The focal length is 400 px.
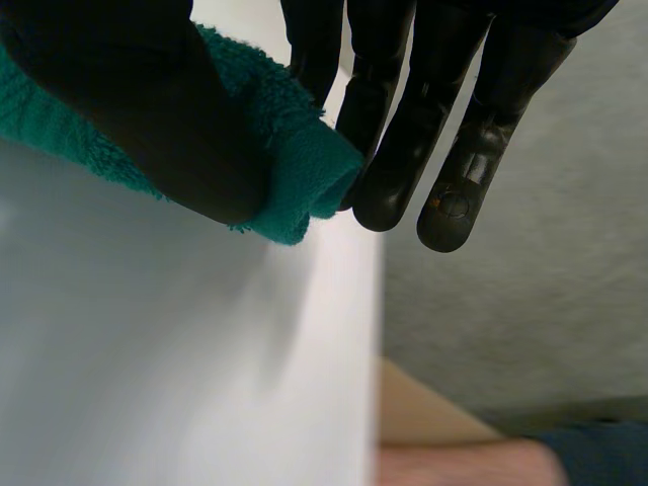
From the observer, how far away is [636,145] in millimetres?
579

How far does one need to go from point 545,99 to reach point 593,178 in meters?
0.158

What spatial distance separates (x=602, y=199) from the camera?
0.639 metres

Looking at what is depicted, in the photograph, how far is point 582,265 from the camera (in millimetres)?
719

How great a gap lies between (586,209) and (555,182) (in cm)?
7.4

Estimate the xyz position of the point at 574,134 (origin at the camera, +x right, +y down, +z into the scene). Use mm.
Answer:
(380, -158, 591)

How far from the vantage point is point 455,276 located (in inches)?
31.62

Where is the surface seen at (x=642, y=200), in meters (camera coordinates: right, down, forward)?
(0.509, -0.061, 0.624)

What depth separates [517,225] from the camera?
70.1 cm

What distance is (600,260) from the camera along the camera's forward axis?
0.703 metres

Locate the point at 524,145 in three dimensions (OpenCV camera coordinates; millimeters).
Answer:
(318, -147, 617)

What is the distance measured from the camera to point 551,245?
0.710 metres

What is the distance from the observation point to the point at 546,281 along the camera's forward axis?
2.492 ft

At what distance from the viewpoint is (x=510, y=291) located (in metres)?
0.792
